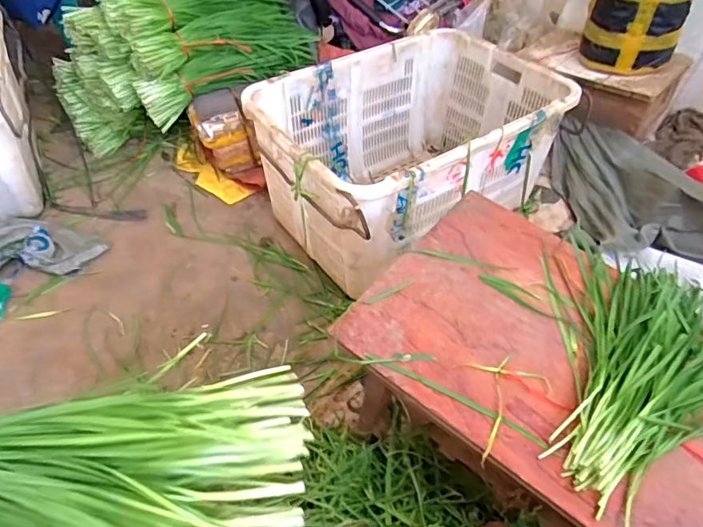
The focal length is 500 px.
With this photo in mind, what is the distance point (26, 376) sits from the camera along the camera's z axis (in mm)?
1004

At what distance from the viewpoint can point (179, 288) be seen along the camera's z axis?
1.169 m

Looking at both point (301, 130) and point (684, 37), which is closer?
point (301, 130)

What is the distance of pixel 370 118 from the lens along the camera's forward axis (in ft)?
4.789

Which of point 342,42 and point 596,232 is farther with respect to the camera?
point 342,42

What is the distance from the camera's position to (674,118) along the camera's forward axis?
1780mm

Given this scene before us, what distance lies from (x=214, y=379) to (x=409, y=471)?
1.529 feet

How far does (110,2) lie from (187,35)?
19.2 cm

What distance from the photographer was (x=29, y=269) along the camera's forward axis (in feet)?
3.734

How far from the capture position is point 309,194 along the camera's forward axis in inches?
39.22

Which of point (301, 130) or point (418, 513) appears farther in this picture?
point (301, 130)

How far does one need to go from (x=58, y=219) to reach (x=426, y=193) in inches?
37.27

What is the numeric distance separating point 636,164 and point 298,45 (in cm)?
102.9

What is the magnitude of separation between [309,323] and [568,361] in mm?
604

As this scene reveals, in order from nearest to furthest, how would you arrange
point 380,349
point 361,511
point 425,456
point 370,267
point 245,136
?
point 380,349 → point 361,511 → point 425,456 → point 370,267 → point 245,136

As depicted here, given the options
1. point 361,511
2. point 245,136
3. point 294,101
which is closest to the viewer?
point 361,511

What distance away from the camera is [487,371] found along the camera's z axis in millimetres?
626

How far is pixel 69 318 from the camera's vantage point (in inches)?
43.20

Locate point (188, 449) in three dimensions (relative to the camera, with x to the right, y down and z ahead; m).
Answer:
(-0.115, 0.132, 0.352)

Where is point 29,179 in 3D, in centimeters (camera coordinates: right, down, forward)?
(-77.5, -20.1, 119.4)

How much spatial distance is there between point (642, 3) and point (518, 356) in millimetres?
1138

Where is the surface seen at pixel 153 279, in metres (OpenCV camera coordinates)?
(-0.470, 0.037, 1.179)

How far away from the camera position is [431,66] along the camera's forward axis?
1471 millimetres
